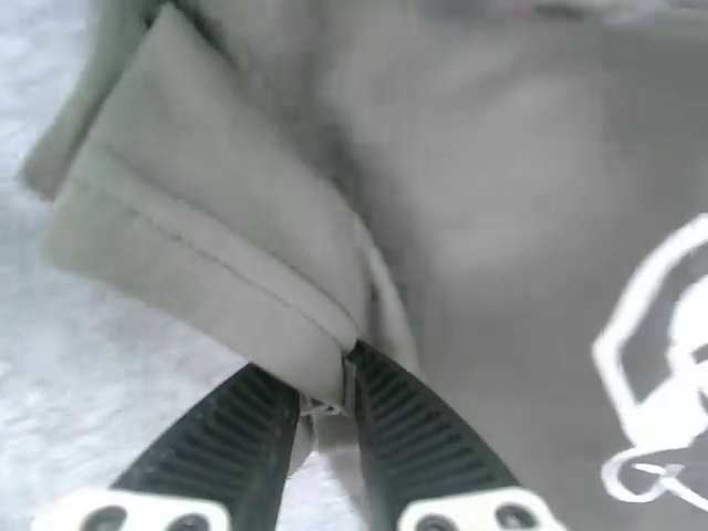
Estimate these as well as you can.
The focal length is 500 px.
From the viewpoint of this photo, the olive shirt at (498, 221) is 5.5 inches away.
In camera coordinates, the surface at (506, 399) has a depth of 6.3 inches.
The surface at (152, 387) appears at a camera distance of 6.7 inches.
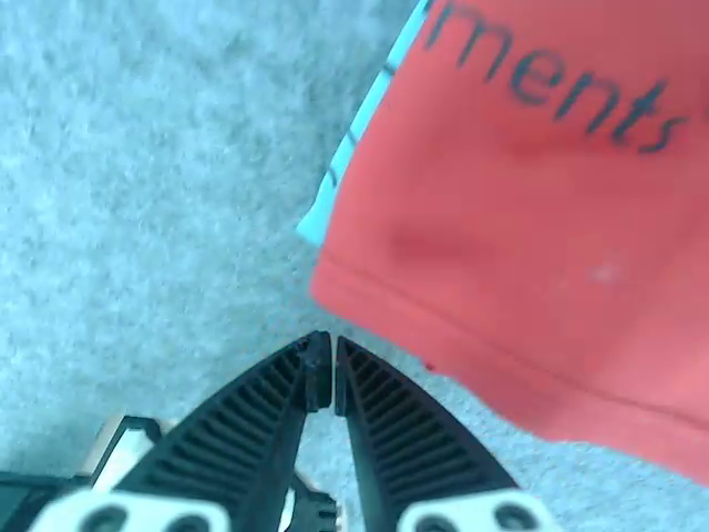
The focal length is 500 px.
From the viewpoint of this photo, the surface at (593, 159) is 5.0 inches away.
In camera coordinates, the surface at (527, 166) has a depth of 5.2 inches.
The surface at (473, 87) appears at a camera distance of 5.0 inches.
